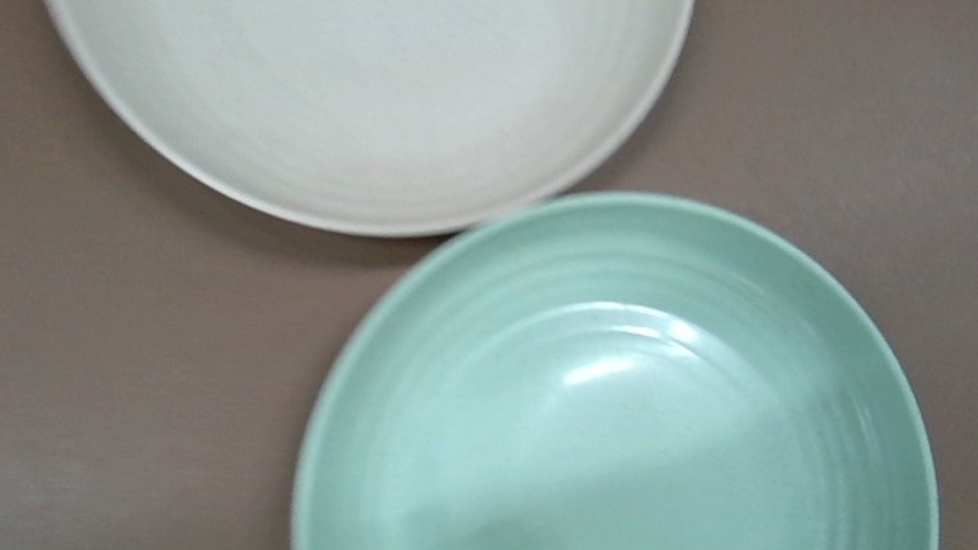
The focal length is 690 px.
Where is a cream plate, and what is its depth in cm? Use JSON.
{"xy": [374, 80], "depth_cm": 21.7}
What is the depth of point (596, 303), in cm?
21.8
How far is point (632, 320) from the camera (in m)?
0.220
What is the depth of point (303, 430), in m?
0.212
